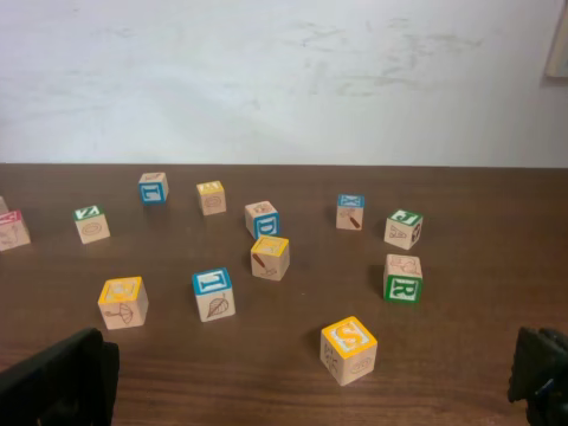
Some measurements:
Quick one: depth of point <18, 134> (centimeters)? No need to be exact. 63 centimeters
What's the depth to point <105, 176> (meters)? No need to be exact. 0.60 meters
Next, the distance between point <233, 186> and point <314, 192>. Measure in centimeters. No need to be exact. 12 centimeters
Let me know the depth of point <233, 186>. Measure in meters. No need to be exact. 0.56 meters
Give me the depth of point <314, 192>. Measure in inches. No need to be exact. 21 inches
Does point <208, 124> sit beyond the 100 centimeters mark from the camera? no
